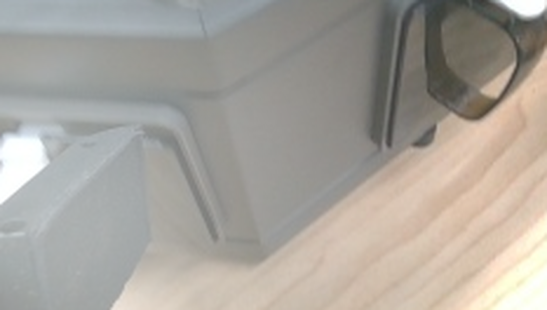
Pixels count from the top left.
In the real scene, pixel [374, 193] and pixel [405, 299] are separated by 6.2 centimetres, point to point.
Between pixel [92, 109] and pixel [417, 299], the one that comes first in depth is pixel [92, 109].
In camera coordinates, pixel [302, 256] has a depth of 24.5 centimetres.
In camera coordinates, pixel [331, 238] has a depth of 25.5 centimetres.
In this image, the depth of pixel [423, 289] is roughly 24.4 centimetres.
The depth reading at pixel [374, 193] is 28.0 centimetres.
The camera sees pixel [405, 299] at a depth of 23.9 centimetres.
